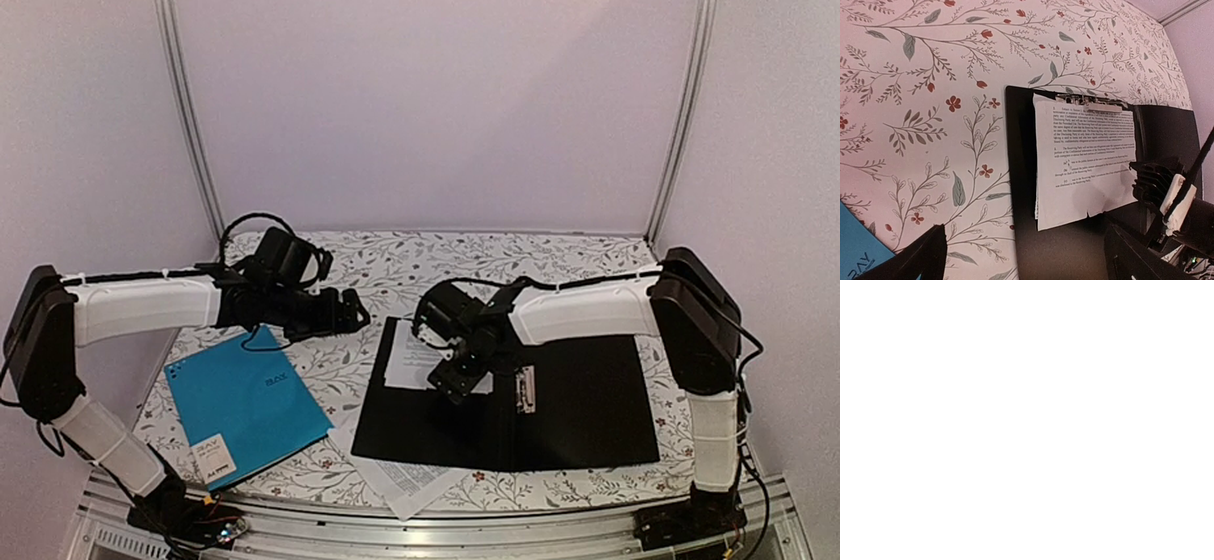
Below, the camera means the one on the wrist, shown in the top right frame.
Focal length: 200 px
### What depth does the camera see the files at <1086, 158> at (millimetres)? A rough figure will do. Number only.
249

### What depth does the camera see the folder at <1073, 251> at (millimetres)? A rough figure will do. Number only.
227

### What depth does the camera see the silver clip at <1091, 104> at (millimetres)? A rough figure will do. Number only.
267

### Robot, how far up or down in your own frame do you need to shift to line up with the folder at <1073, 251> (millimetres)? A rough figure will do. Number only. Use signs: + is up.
-146

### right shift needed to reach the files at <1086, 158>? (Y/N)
Y

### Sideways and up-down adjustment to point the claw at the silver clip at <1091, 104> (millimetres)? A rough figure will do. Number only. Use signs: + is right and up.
[+92, +14]

